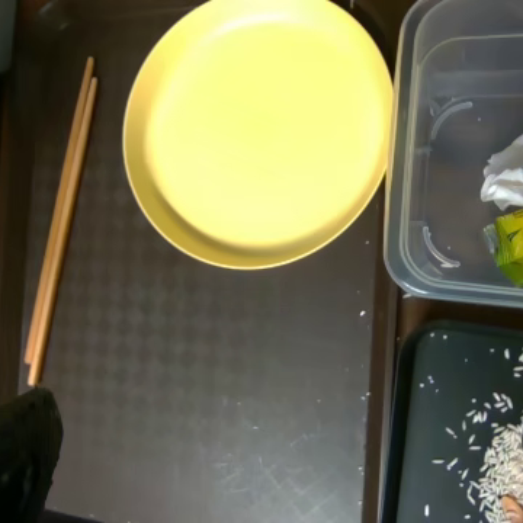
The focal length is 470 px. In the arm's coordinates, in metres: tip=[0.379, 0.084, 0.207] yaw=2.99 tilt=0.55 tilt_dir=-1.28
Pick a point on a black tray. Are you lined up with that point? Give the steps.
Black tray: at (446, 355)
Where the gripper would land: (372, 335)
Error right in the image ≈ 0.045 m
Error up in the image ≈ -0.010 m
Image right, in the arm's axes = (cos(yaw), sin(yaw)) = (cos(2.99), sin(2.99)) = (-0.989, 0.151)
Image up, in the arm's axes = (-sin(yaw), cos(yaw)) = (-0.151, -0.989)
Move = error right × image right + error up × image up = 0.045 × (-0.989, 0.151) + (-0.010) × (-0.151, -0.989) = (-0.043, 0.017) m
Target = tip + move = (0.379, 0.084) + (-0.043, 0.017) = (0.336, 0.101) m
Length of the move = √((-0.043)² + 0.017²) = 0.046 m
Lined up (within 0.02 m)? 0.046 ≥ 0.02, so no
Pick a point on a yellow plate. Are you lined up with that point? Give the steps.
Yellow plate: at (256, 125)
Where the gripper would land: (372, 335)
Error right in the image ≈ -0.078 m
Error up in the image ≈ 0.141 m
Image right, in the arm's axes = (cos(yaw), sin(yaw)) = (cos(2.99), sin(2.99)) = (-0.989, 0.151)
Image up, in the arm's axes = (-sin(yaw), cos(yaw)) = (-0.151, -0.989)
Move = error right × image right + error up × image up = -0.078 × (-0.989, 0.151) + 0.141 × (-0.151, -0.989) = (0.056, -0.151) m
Target = tip + move = (0.379, 0.084) + (0.056, -0.151) = (0.435, -0.067) m
Length of the move = √(0.056² + (-0.151)²) = 0.161 m
Lined up (within 0.02 m)? 0.161 ≥ 0.02, so no
